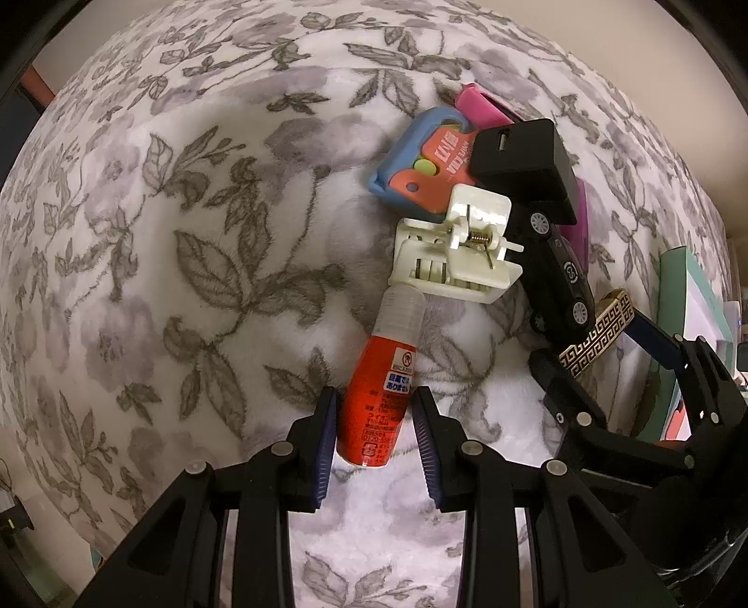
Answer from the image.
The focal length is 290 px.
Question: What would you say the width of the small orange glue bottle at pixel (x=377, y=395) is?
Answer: About 22 mm across.

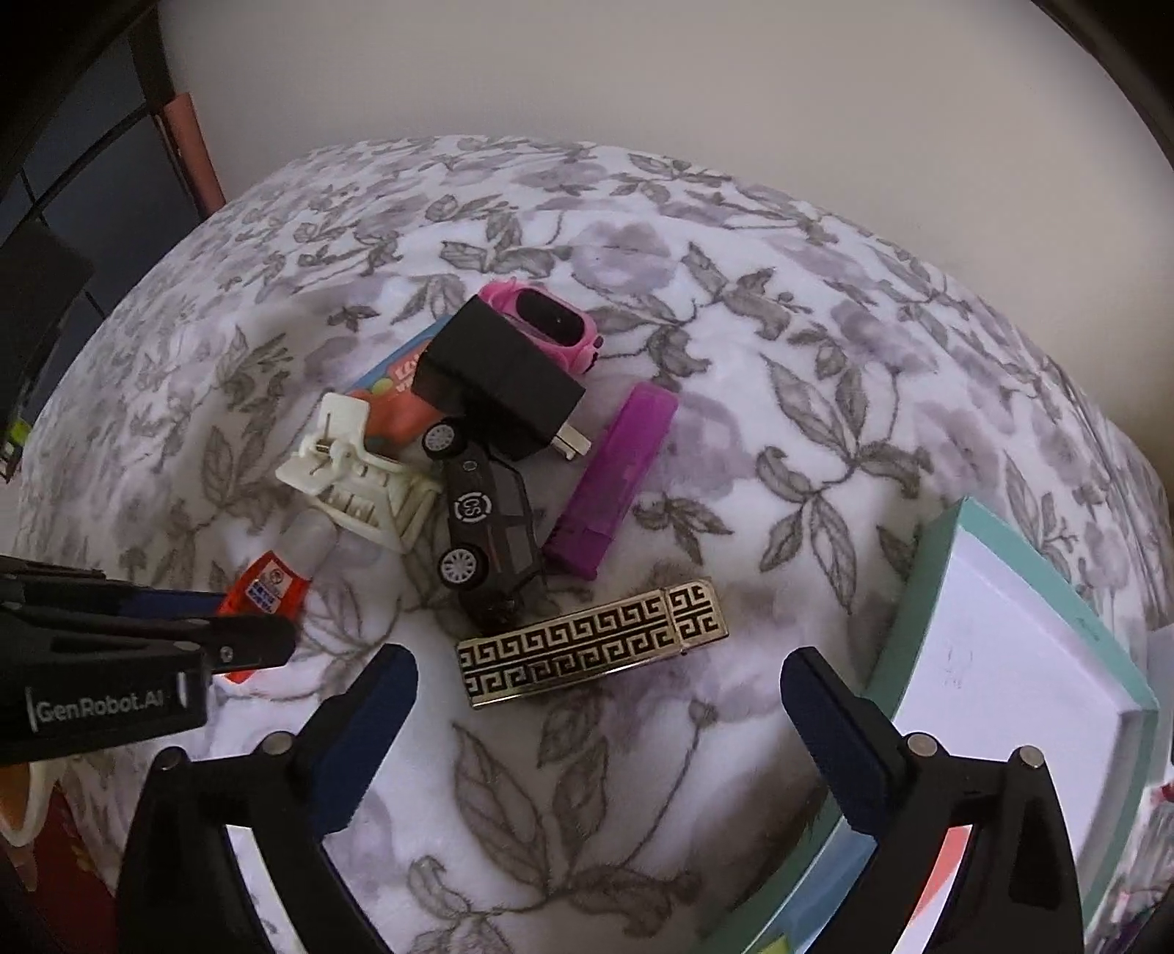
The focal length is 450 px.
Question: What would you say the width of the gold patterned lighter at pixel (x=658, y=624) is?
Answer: About 19 mm across.

